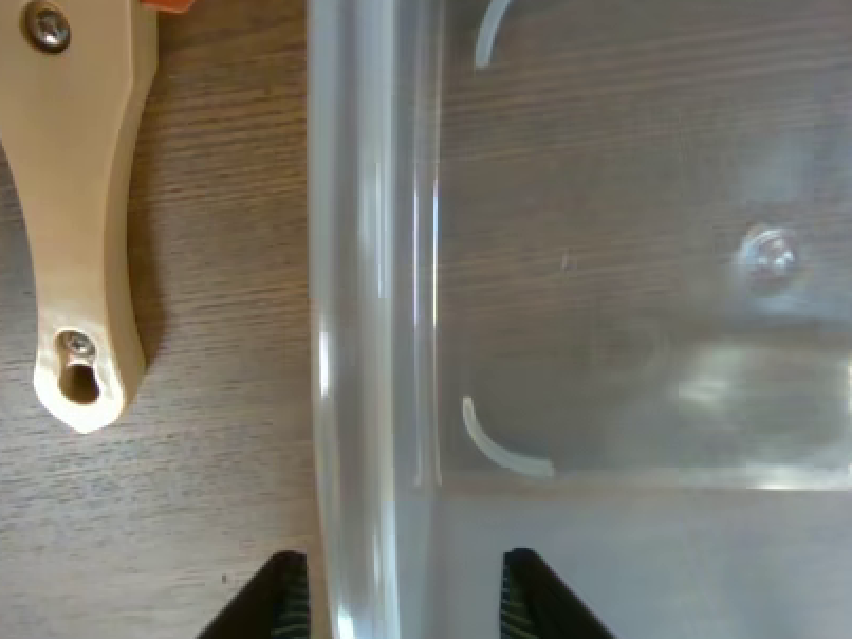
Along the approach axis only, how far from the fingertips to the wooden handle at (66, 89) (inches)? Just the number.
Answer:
3.1
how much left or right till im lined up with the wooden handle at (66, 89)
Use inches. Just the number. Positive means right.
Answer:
-2.8
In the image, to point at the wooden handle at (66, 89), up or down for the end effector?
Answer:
up
